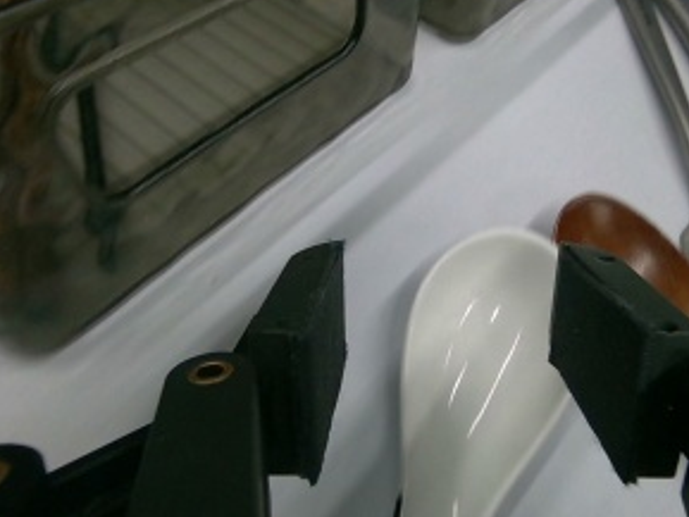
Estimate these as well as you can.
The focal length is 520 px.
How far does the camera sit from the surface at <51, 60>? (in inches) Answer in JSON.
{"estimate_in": 3.6}
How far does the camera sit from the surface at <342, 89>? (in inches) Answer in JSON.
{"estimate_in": 6.2}
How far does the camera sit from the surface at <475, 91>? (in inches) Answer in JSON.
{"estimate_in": 7.4}
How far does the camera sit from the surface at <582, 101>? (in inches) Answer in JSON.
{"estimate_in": 7.3}
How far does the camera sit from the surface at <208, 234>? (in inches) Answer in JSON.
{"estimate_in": 6.2}
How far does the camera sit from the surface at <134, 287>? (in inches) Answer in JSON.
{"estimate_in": 5.8}
